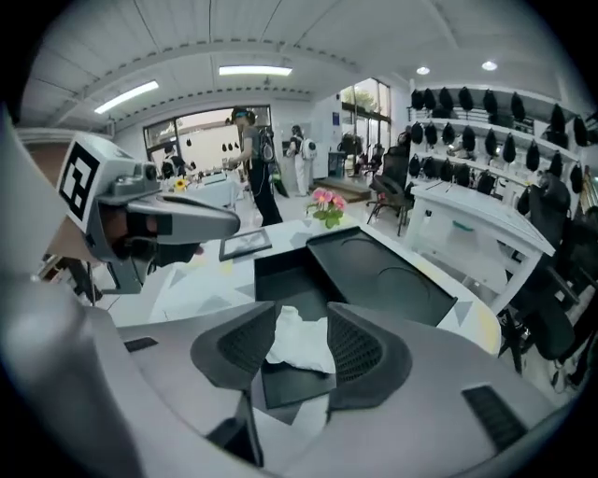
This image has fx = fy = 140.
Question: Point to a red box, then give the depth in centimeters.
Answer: I don't see the red box anywhere in the frame.

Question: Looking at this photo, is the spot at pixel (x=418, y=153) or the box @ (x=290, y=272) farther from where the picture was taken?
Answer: the spot at pixel (x=418, y=153)

